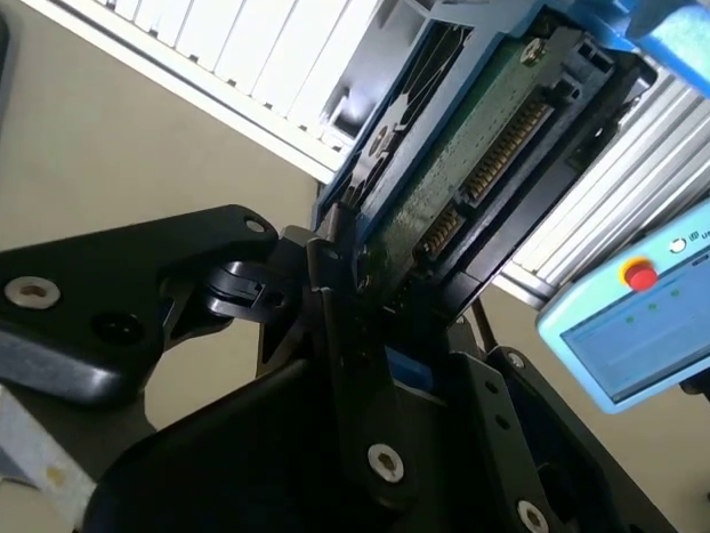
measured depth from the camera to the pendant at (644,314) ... 52.5 centimeters.
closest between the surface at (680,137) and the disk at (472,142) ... The disk at (472,142).
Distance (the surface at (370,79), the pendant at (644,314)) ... 41.4 centimeters.
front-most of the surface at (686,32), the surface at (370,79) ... The surface at (686,32).
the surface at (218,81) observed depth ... 44.2 centimeters.
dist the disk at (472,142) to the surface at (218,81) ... 40.3 centimeters.
